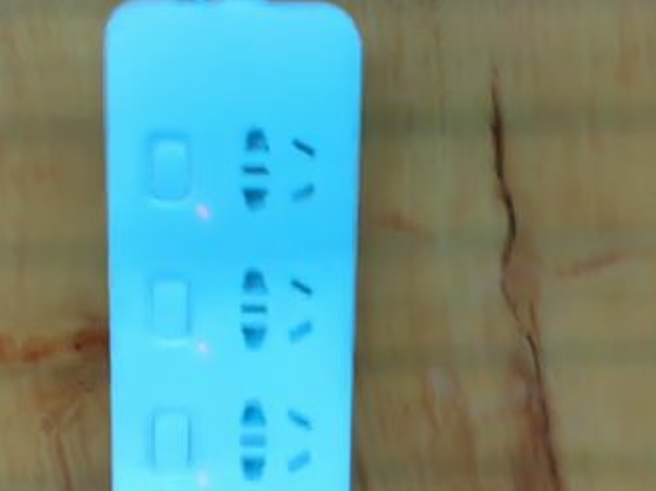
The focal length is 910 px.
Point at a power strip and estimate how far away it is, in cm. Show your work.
Location: (232, 65)
Edge pixels: (109, 256), (355, 256)
Apparent size = 355 - 109 = 246 px
Physical size ~ 7.4 cm
Distance = focal length * physical size / apparent size = 910 * 7.4 / 246 = 27.4 cm
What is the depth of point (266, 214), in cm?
27.1
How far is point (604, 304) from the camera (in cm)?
30.8
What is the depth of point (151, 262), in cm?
27.1
